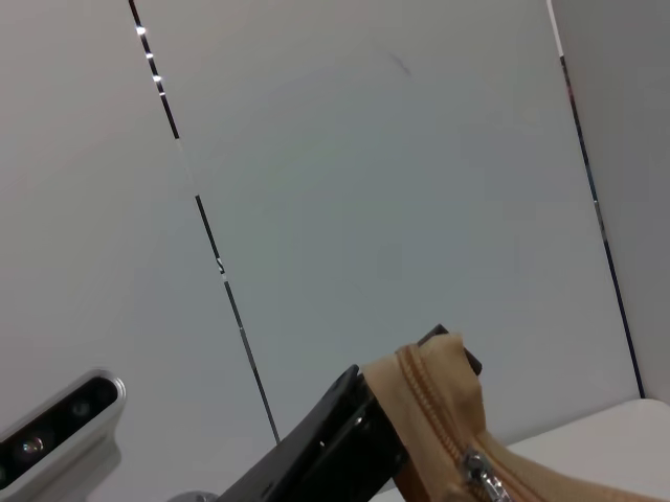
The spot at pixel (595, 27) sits 60.5 centimetres from the camera.
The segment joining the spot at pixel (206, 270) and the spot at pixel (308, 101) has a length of 18.9 centimetres.
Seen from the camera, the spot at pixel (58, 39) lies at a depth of 55.4 centimetres.
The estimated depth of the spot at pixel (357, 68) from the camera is 60.9 centimetres.
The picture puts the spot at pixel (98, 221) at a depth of 58.8 centimetres.
